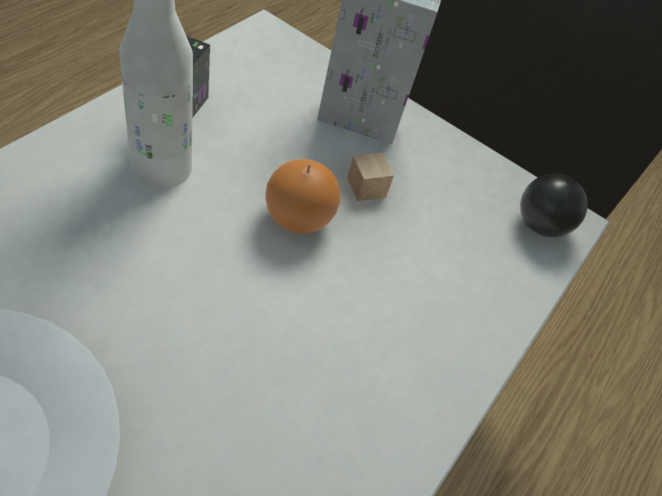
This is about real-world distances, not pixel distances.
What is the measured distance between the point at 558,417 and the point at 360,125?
44.85 inches

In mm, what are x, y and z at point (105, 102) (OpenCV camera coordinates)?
(-243, -157, 687)

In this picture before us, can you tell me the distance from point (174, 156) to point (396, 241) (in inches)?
9.12

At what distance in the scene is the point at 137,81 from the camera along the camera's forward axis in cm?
52.8

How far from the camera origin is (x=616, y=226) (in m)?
2.022

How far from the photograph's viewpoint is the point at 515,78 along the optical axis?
97.3cm

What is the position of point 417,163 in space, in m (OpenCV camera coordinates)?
(0.097, -0.095, 0.716)

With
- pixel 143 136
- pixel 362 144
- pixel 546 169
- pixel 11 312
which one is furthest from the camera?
pixel 546 169

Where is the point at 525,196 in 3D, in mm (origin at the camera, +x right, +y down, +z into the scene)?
(201, -53, 656)

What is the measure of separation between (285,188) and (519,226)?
0.266 m

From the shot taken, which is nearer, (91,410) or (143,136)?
(91,410)

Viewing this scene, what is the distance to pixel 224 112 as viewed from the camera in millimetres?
711

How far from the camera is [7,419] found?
0.464 m

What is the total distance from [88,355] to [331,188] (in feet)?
0.828

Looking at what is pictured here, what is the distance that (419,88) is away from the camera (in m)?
1.094

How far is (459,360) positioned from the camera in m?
0.568

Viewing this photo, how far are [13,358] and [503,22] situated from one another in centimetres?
78.5

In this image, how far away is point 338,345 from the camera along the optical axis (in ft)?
1.822

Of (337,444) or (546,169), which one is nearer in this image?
(337,444)

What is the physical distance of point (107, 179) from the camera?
623 mm

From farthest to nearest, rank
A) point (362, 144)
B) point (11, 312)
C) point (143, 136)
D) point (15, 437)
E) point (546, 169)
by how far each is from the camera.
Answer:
point (546, 169) > point (362, 144) > point (143, 136) > point (11, 312) > point (15, 437)

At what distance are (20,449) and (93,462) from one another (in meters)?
0.055
